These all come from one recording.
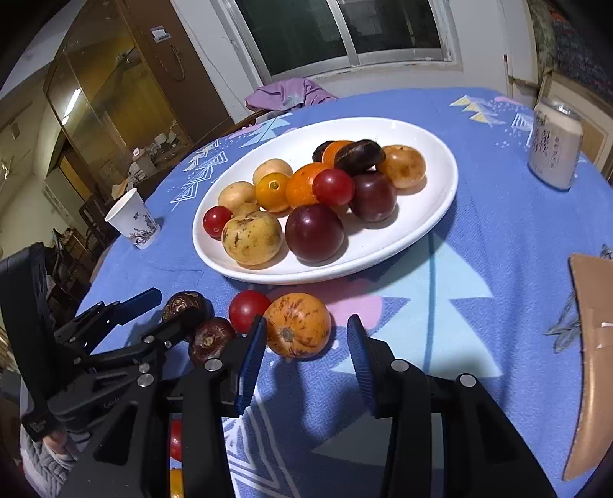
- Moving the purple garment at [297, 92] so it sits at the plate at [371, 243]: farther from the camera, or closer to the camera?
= closer
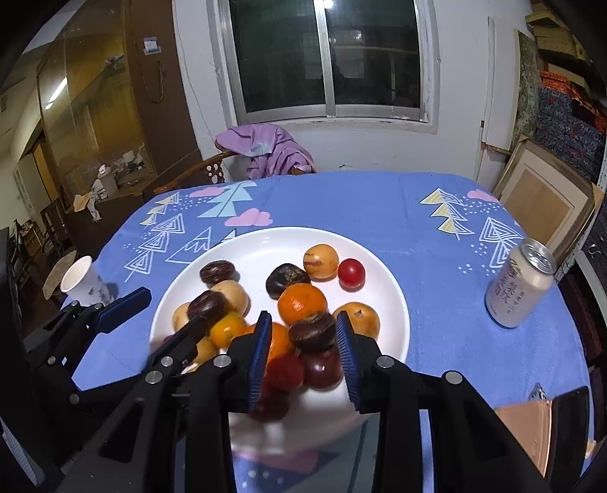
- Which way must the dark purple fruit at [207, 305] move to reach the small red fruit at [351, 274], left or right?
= right
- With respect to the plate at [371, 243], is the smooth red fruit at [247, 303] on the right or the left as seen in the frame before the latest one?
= left
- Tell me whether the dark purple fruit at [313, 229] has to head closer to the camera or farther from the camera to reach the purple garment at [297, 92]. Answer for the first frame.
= farther
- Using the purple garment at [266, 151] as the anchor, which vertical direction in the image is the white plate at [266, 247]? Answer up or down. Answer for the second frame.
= down
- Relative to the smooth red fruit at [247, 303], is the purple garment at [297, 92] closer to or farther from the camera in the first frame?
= farther
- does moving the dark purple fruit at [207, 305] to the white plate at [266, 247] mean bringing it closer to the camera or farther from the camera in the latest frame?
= farther
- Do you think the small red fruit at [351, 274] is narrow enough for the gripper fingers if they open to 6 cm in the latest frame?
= Yep
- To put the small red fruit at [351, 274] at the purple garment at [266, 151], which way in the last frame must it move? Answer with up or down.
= up
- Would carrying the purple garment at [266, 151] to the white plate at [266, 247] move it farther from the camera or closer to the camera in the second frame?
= closer
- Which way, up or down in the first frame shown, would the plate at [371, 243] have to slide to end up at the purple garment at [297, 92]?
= up
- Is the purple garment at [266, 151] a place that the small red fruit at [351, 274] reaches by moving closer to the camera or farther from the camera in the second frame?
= farther
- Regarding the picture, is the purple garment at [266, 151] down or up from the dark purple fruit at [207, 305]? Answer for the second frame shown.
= up
